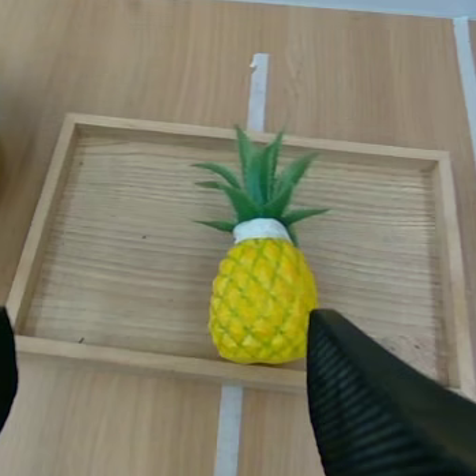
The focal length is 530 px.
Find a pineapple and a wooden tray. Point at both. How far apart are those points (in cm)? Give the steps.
Pineapple: at (263, 291), depth: about 25.9 cm
Wooden tray: at (117, 265), depth: about 32.6 cm
Offset across the image: about 8.4 cm
Depth offset = 32.6 - 25.9 = 6.7 cm
Total distance = sqrt(offset across the image^2 + depth offset^2) = sqrt(8.4^2 + 6.7^2) = 10.7 cm
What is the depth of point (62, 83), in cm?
40.5
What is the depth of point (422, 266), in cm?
32.6
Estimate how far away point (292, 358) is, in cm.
25.8
